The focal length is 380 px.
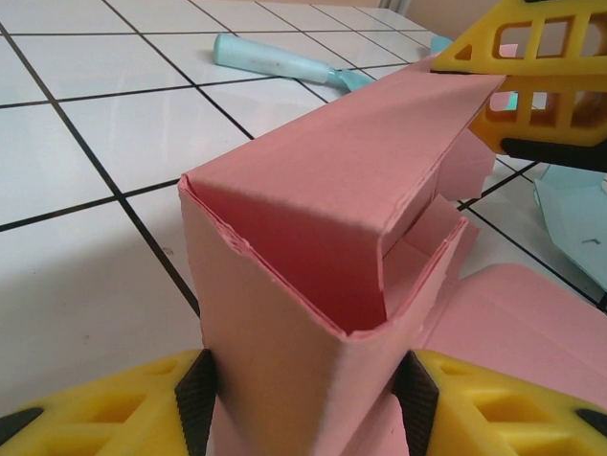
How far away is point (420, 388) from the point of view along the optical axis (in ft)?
0.25

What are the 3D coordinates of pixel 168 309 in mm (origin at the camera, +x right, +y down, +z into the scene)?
(-56, 34, 156)

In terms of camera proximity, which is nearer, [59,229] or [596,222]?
[59,229]

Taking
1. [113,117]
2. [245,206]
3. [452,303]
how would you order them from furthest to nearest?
[113,117]
[452,303]
[245,206]

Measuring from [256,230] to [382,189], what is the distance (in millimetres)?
22

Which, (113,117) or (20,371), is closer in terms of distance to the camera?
(20,371)

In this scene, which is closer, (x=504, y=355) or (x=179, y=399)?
(x=179, y=399)

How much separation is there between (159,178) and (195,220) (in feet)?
0.50

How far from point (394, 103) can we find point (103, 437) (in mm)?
98

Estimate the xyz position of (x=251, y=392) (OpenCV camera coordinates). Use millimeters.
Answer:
(-11, 35, 80)

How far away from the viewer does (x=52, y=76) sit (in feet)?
0.84

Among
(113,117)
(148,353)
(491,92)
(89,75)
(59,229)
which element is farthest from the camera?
(89,75)

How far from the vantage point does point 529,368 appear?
179mm

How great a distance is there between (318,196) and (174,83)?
0.27 metres

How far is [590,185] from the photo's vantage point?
0.31m

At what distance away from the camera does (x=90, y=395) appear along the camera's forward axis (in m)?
0.07

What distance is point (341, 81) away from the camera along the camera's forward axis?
35.3 cm

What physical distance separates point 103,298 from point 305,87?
262mm

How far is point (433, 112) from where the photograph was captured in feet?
0.31

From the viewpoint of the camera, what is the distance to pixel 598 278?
0.763 feet

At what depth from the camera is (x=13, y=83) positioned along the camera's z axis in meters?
0.24

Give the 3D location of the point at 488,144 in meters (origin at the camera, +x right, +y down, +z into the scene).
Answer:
(0.065, -0.029, 0.132)

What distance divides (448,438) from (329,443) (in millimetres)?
21
